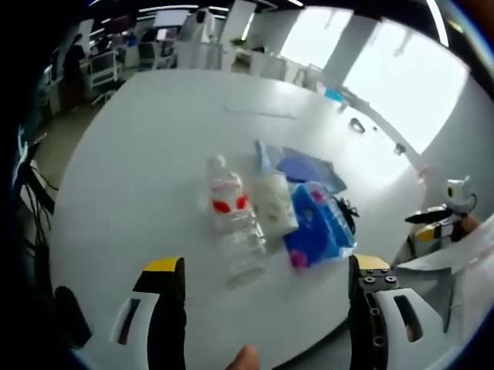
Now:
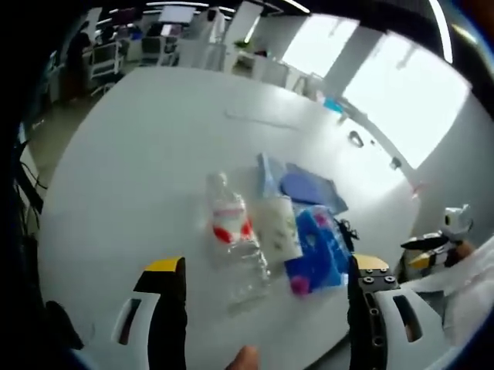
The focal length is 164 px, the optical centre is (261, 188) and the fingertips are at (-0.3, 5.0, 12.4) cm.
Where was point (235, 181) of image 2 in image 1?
[234, 166]
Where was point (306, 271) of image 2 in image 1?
[304, 246]
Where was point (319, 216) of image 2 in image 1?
[316, 193]
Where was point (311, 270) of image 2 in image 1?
[309, 244]
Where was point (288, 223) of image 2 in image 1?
[281, 196]
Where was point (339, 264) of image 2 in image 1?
[337, 237]
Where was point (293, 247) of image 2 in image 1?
[287, 217]
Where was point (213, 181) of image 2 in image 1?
[212, 165]
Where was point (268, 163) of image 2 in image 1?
[266, 148]
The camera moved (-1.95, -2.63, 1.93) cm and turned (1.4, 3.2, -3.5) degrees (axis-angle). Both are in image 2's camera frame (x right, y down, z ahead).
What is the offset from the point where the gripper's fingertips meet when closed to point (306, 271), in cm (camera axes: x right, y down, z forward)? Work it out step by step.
Same point in image 1: (304, 246)
Lens distortion: too large to triangulate
Depth by eye ≈ 20.9 cm
Right of the camera ≈ 6.4 cm
Down from the camera ≈ 12.0 cm
From the fingertips = (right, down, depth) − fingertips = (6.4, 12.0, 20.9) − (-0.3, 5.0, 12.4) = (6.7, 7.0, 8.5) cm
Between the fingers? no
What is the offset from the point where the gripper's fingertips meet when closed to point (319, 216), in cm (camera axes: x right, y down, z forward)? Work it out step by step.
Same point in image 1: (316, 193)
Lens distortion: too large to triangulate
Depth by eye ≈ 25.6 cm
Right of the camera ≈ 9.7 cm
Down from the camera ≈ 4.6 cm
From the fingertips = (right, down, depth) − fingertips = (9.7, 4.6, 25.6) − (-0.3, 5.0, 12.4) = (10.0, -0.4, 13.2) cm
Between the fingers? no
